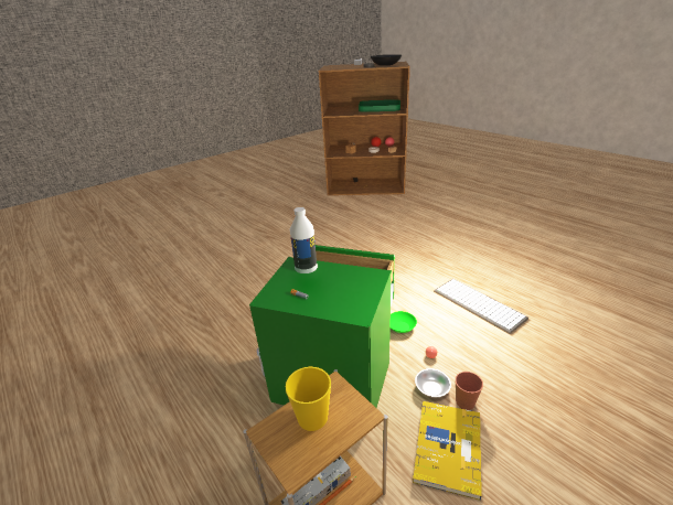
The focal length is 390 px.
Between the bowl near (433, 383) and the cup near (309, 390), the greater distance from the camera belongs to the bowl.
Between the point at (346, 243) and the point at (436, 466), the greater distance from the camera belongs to the point at (346, 243).
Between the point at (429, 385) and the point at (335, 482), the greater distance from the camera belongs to the point at (429, 385).
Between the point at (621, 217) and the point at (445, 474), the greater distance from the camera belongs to the point at (621, 217).
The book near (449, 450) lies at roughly 104.5 cm from the camera.
